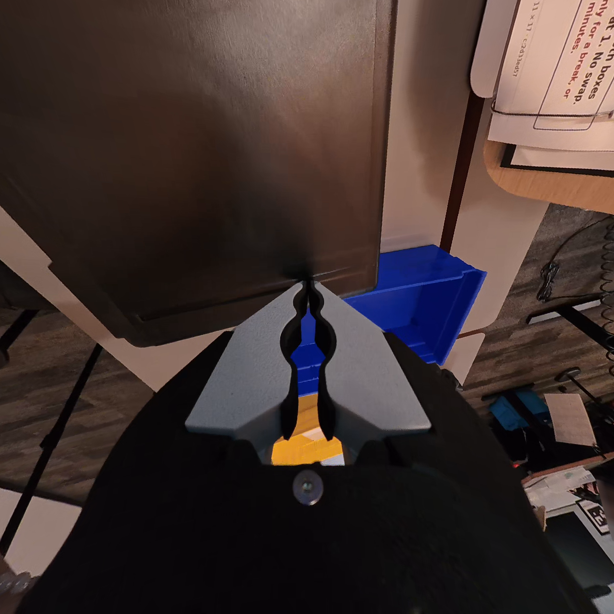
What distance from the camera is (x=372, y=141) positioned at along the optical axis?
0.111 meters

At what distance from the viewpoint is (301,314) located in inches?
4.96

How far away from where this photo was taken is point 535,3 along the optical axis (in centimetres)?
16.7

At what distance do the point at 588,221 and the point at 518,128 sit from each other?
70.42 inches

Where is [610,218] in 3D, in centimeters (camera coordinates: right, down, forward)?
(162.4, -47.1, 139.2)

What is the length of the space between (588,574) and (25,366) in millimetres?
7426

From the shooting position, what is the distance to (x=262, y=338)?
9.1 cm

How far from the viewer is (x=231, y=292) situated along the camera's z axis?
0.147m

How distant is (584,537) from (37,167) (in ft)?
21.867

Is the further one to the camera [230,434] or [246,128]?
[246,128]

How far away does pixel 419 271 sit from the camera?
356 mm

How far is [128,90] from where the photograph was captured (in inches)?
3.37

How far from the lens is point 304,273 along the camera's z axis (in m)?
0.148

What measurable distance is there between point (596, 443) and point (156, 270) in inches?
138.28

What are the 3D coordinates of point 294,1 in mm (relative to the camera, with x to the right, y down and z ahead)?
(-4, -95, 80)

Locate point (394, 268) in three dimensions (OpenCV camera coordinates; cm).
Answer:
(12.4, -5.4, 37.0)

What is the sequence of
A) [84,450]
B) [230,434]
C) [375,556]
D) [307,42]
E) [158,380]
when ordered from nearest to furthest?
[375,556], [230,434], [307,42], [158,380], [84,450]

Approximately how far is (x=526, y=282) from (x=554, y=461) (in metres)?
2.002

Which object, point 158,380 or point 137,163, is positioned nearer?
point 137,163

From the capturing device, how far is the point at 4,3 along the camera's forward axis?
0.230 ft

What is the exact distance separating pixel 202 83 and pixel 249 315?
0.109 m

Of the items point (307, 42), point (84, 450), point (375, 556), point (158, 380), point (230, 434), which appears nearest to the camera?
point (375, 556)

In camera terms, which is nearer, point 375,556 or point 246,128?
point 375,556
